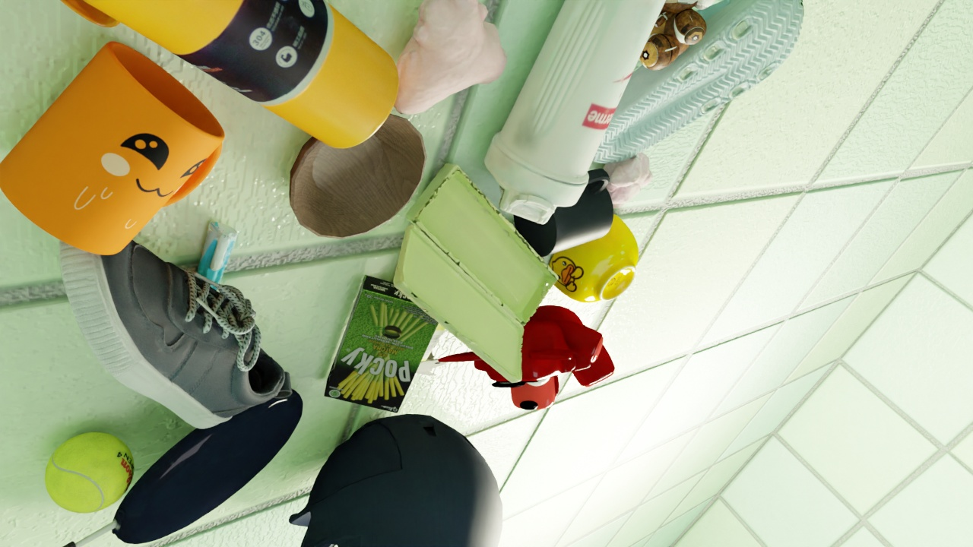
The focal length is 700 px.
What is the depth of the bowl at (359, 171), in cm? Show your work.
Edges: (290, 173), (422, 173)
Real size across the line of sight ≈ 10.4 cm
Apparent size = 422 - 290 = 132 px
Distance from the camera = focal length × real size / apparent size = 700 × 10.4 / 132 = 55.2 cm
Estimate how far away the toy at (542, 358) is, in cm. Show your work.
Edges: (438, 360), (614, 370)
Real size across the line of sight ≈ 21.0 cm
Apparent size = √((614 - 438)² + (370 - 360)²) = 176 px
Distance from the camera = focal length × real size / apparent size = 700 × 21.0 / 176 = 83.5 cm
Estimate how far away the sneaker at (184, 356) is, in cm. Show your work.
Edges: (61, 243), (235, 415)
Real size across the line of sight ≈ 18.0 cm
Apparent size = √((235 - 61)² + (415 - 243)²) = 245 px
Distance from the camera = focal length × real size / apparent size = 700 × 18.0 / 245 = 51.4 cm
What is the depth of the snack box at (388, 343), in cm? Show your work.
Edges: (390, 281), (346, 401)
Real size across the line of sight ≈ 12.9 cm
Apparent size = √((390 - 346)² + (401 - 281)²) = 128 px
Distance from the camera = focal length × real size / apparent size = 700 × 12.9 / 128 = 70.5 cm
